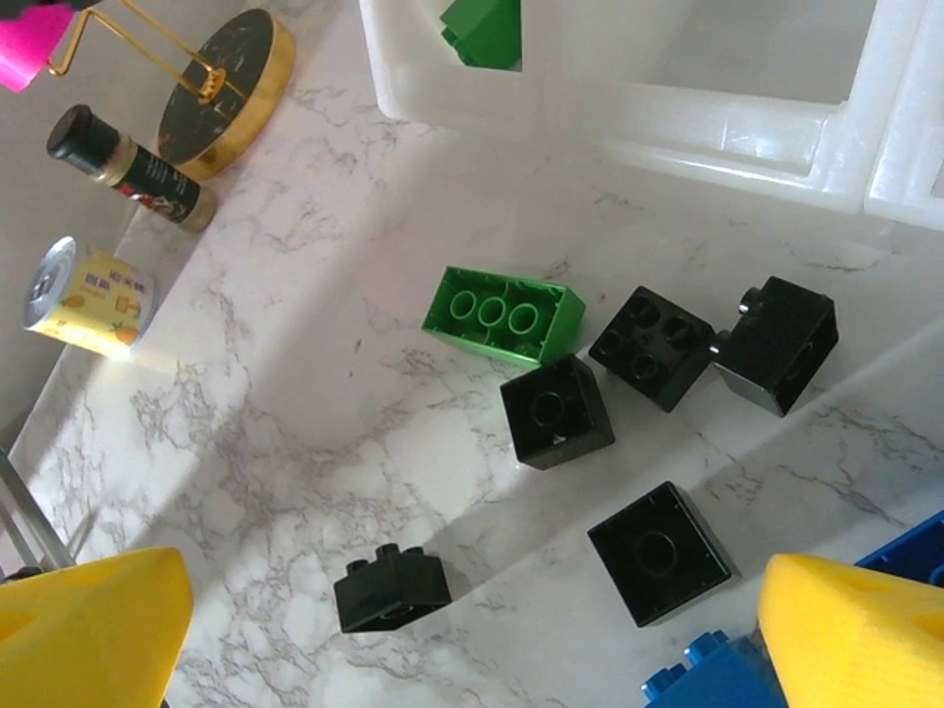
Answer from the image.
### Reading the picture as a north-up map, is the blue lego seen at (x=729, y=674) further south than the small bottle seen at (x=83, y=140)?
yes

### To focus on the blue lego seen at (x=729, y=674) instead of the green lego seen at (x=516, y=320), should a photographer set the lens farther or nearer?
nearer

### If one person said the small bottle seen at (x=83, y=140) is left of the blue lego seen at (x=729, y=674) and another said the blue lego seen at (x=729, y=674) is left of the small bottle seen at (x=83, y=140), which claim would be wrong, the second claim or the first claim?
the second claim

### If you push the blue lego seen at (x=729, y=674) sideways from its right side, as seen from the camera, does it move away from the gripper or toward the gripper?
toward the gripper

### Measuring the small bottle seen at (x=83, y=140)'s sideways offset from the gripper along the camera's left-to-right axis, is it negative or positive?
negative

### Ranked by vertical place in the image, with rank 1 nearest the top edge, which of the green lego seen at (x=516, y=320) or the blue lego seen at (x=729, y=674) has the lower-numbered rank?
the green lego

